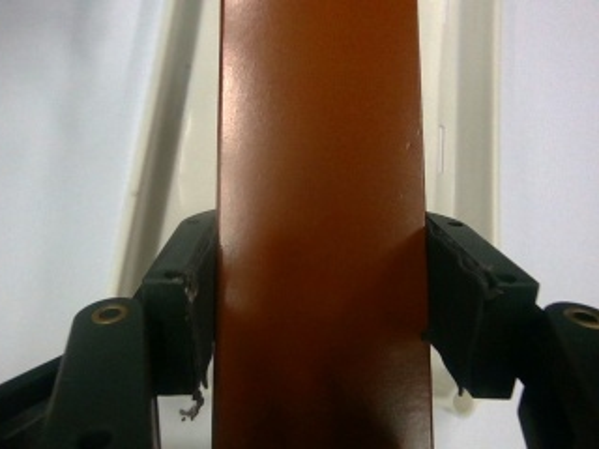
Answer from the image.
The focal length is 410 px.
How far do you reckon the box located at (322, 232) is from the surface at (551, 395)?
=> Roughly 2 in
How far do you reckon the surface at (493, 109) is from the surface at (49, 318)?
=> Roughly 11 in
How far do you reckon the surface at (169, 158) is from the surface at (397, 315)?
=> Roughly 7 in
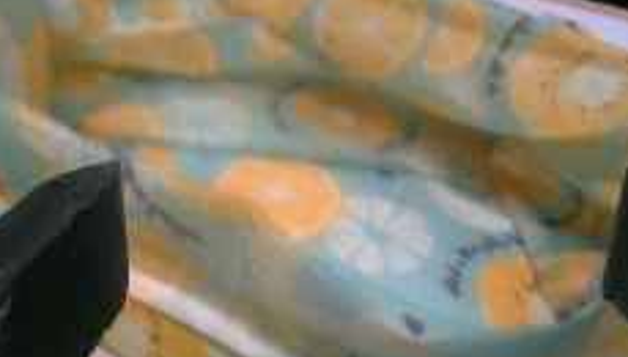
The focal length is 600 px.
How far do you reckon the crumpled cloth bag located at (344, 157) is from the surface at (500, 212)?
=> Roughly 3 in
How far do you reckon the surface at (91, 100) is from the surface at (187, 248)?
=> Roughly 6 in
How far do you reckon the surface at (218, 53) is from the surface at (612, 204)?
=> Roughly 7 in
